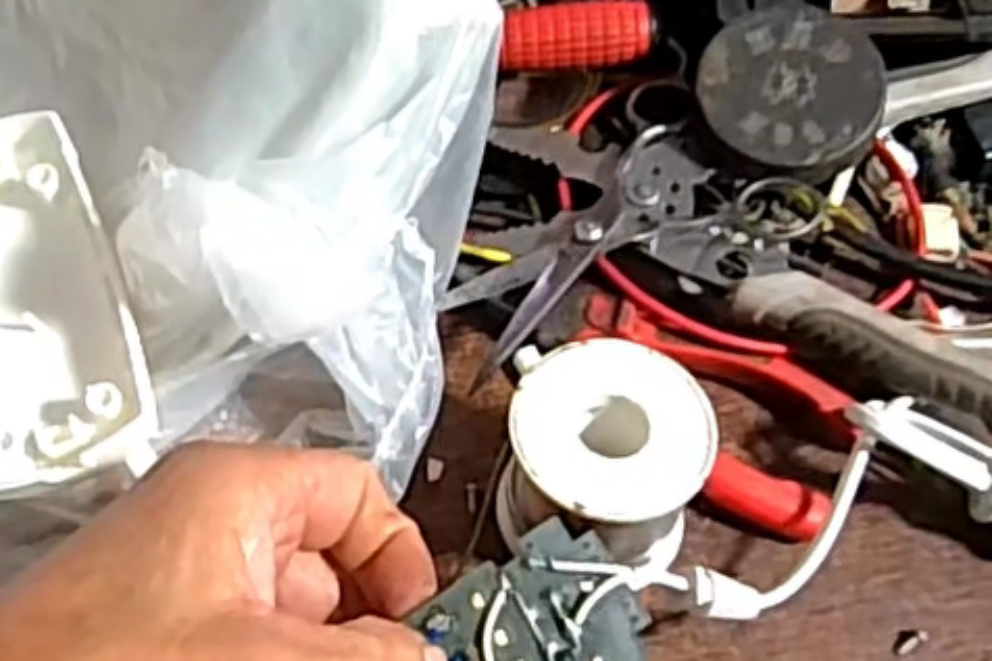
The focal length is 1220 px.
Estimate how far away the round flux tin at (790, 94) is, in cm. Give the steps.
Endpoints: (693, 92), (887, 92)
Actual size ≈ 6.2 cm
Size in pixels = 887 − 693 = 194 px
Depth = focal length × actual size / size in pixels = 1220 × 6.2 / 194 = 39.0 cm
